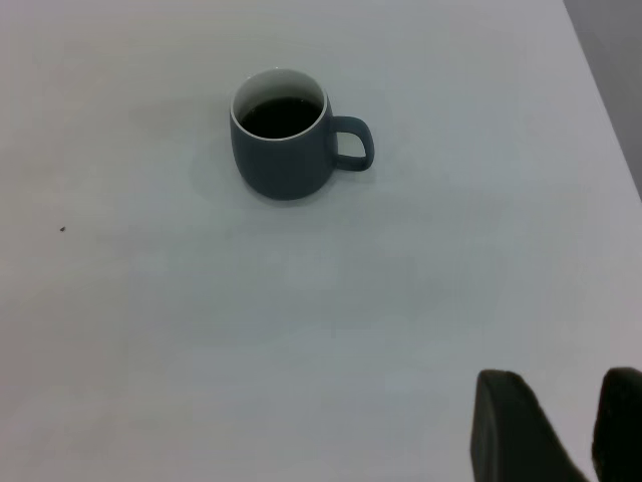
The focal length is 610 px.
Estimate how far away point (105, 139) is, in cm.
59.8
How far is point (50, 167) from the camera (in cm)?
58.1
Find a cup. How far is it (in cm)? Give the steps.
Pixel: (284, 168)
Endpoints: (269, 71), (320, 186)
Apparent size = sqrt((320 - 269)**2 + (186 - 71)**2) = 126 px
Actual size ~ 11.3 cm
Depth = focal length * actual size / apparent size = 610 * 11.3 / 126 = 54.7 cm
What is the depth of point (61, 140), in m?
0.597
